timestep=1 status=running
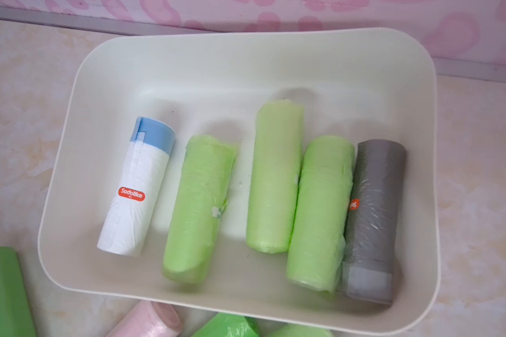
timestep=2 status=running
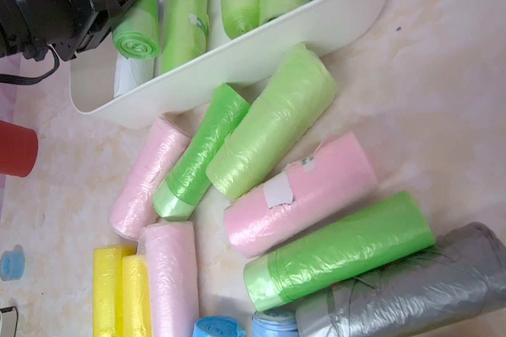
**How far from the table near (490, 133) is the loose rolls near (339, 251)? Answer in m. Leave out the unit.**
0.140

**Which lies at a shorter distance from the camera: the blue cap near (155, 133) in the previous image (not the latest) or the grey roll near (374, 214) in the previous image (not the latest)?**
grey roll

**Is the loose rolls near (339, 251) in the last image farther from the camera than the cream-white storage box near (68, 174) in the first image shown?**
No.

